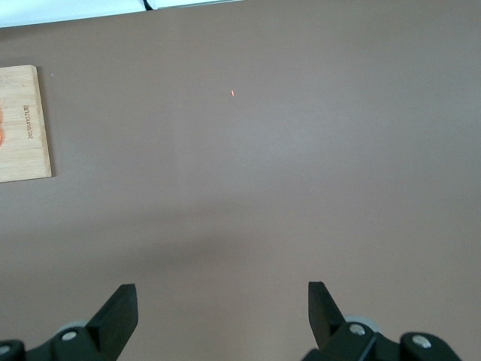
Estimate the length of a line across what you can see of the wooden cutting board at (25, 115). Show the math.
True span ≈ 23.9 cm
Edge pixels: (25, 65), (25, 179)
Apparent span = 179 - 65 = 114 px
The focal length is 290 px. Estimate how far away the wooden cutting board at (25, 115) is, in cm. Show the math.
Distance from the camera = focal length · true span / apparent span = 290 · 23.9 / 114 = 60.8 cm
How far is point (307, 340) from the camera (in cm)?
64.9
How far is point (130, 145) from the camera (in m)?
0.63
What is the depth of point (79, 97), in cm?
62.1
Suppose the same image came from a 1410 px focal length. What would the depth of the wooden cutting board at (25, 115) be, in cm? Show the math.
Distance from the camera = focal length · true span / apparent span = 1410 · 23.9 / 114 = 295.6 cm
